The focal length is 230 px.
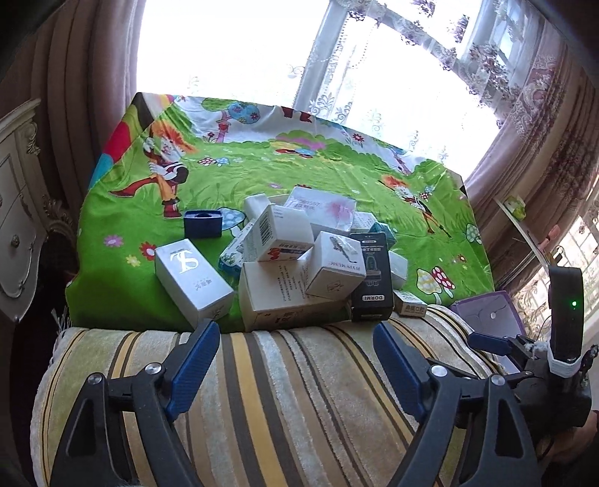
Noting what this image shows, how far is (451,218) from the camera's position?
534mm

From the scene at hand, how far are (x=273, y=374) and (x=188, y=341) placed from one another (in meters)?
0.07

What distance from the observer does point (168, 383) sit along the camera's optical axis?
0.204 ft

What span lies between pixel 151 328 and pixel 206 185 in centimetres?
24.8

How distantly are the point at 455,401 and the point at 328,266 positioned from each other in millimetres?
135

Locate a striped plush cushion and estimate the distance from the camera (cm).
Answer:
[284,393], 12.1 cm

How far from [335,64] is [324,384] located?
854 mm

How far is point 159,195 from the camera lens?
29.7cm

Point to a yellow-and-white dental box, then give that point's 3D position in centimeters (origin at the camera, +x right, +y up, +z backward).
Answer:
(410, 305), at (12.1, -4.9, -21.9)

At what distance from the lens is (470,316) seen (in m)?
0.35

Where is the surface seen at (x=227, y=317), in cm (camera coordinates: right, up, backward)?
(-6.8, -5.8, -21.8)

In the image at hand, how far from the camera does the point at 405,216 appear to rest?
47.6 centimetres

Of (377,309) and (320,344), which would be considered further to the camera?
(377,309)

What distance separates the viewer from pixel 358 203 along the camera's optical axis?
443mm

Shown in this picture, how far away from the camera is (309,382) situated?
13.2 centimetres

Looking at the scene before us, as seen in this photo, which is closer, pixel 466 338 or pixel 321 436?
pixel 321 436

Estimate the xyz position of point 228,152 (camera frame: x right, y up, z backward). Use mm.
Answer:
(-144, 231, -449)

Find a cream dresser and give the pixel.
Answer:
[19, 209]

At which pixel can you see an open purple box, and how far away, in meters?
[490,314], 0.364 meters

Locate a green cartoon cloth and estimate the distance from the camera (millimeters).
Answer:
(307, 176), 462 millimeters

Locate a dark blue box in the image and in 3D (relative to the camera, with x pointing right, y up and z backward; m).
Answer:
(203, 224), at (-0.110, 0.042, -0.260)

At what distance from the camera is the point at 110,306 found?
0.18 m
